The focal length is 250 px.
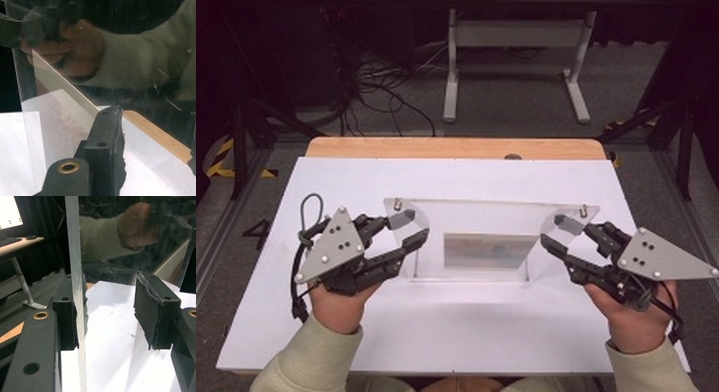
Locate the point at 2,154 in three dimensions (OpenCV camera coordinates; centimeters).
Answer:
(-17.0, 10.3, 47.6)

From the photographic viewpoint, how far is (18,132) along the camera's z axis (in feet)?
1.807

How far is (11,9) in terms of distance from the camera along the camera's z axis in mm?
220

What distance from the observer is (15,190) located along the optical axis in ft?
1.303

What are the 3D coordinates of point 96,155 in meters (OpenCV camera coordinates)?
(0.000, 0.018, 0.076)

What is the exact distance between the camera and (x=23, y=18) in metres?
0.209

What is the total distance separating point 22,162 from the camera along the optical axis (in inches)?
18.23

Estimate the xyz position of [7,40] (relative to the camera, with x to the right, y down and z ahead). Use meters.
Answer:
(-0.074, -0.048, 0.224)

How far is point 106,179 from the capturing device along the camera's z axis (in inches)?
2.98

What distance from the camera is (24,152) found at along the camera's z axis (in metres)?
0.492

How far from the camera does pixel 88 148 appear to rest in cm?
7.7

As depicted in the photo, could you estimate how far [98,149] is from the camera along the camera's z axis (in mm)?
76
